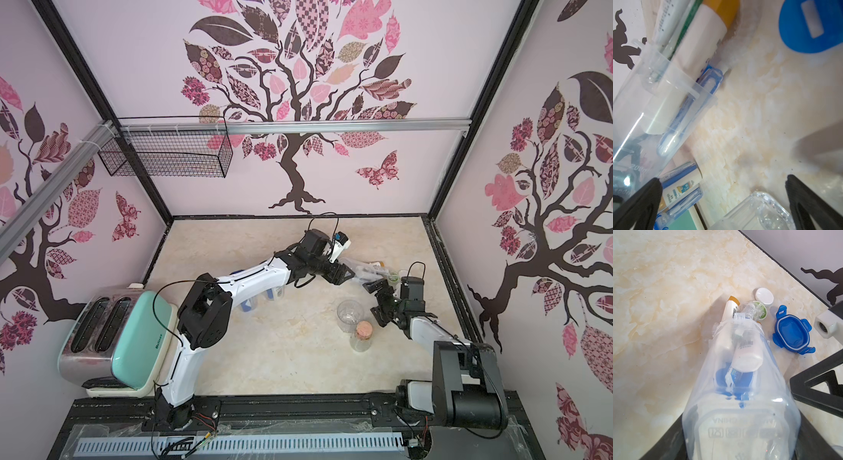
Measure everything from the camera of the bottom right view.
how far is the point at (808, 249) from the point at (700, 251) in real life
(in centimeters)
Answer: 33.3
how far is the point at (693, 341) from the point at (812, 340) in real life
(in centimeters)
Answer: 27.7
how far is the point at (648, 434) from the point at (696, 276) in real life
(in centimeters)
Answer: 27.0
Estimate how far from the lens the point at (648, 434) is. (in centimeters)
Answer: 17.7
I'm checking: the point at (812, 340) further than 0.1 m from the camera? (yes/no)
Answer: Yes.
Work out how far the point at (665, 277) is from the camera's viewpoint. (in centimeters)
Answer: 26.2
